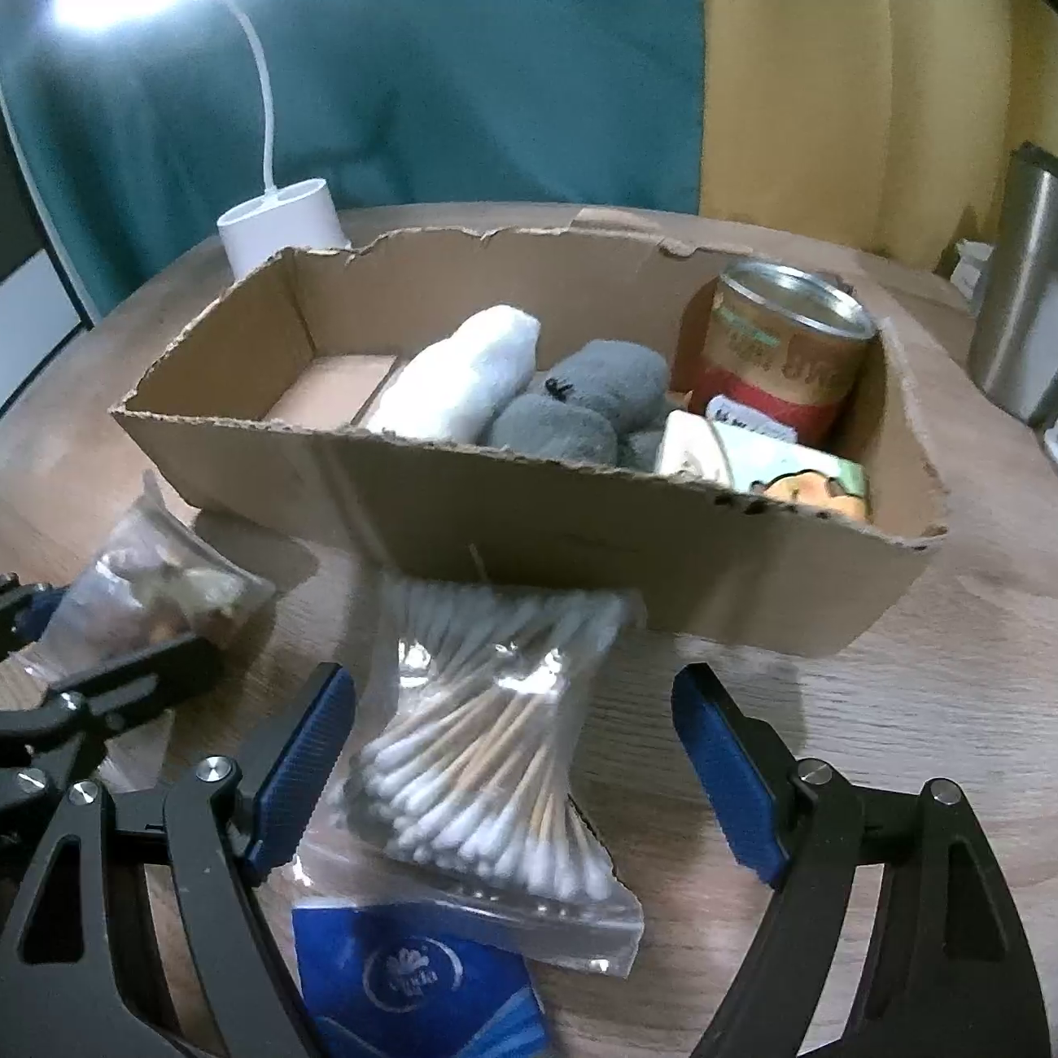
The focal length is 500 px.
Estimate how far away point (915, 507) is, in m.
0.089
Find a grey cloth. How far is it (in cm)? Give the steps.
Pixel: (543, 427)
Edge pixels: (498, 415), (617, 444)
Apparent size = √((617 - 498)² + (444 - 415)²) = 122 px
True size ≈ 3.7 cm
Depth = focal length · true size / apparent size = 500 · 3.7 / 122 = 15.2 cm
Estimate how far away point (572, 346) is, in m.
0.200
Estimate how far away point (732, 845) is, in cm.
7.1
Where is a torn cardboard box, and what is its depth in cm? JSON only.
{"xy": [285, 435], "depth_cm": 10.9}
